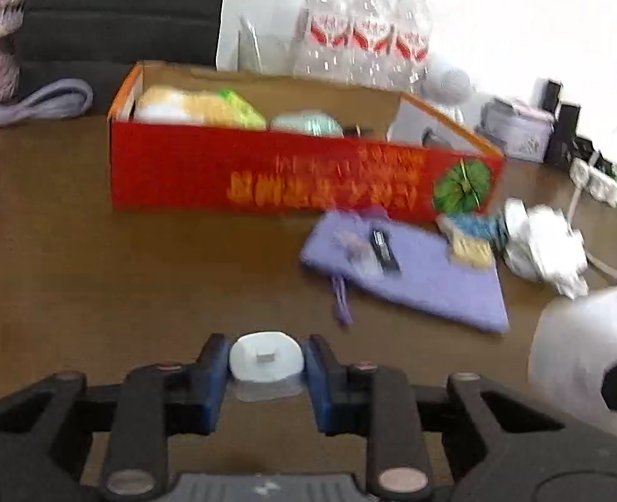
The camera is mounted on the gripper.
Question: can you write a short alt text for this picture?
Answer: a robot gripper holds a small white object above a brown table with assorted items on it.

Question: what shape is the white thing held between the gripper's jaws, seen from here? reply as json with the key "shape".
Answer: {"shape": "round"}

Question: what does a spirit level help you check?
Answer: whether a surface is level or plumb

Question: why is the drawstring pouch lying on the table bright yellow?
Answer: it isn't yellow, it's purple

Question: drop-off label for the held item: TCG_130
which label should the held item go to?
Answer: TCG_130

Question: From where the camera stands, is the red box seen at <271, 175> or the table seen at <22, 300> closer?
Answer: The table.

